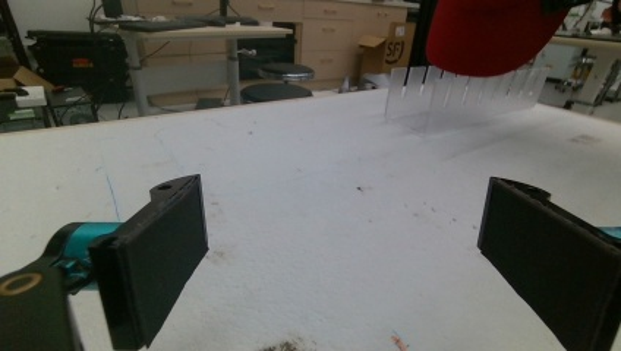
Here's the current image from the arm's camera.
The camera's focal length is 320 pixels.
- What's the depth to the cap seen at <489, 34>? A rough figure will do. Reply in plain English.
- That's 15 in.
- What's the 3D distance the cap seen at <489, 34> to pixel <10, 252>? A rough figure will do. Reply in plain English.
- They're about 19 in apart.
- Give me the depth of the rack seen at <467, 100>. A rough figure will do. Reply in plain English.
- Maybe 16 in.
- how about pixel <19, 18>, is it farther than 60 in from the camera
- Yep
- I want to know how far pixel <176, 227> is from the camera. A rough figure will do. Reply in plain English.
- Roughly 3 in from the viewpoint.
